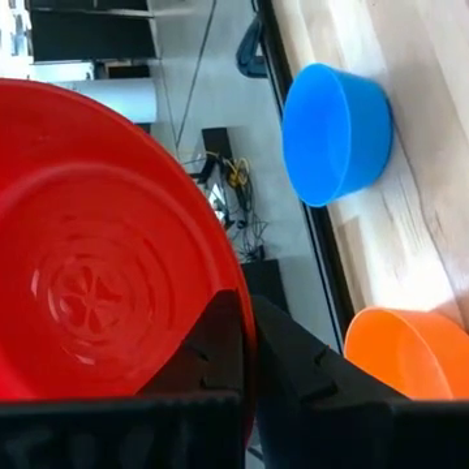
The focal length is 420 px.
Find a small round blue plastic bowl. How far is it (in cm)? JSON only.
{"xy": [338, 132], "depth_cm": 39.2}
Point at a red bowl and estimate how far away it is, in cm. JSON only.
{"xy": [18, 262], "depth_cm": 14.2}
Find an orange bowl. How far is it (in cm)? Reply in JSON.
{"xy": [409, 347], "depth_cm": 32.9}
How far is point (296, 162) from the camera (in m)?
0.412
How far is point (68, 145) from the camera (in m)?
0.119
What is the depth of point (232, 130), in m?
3.440
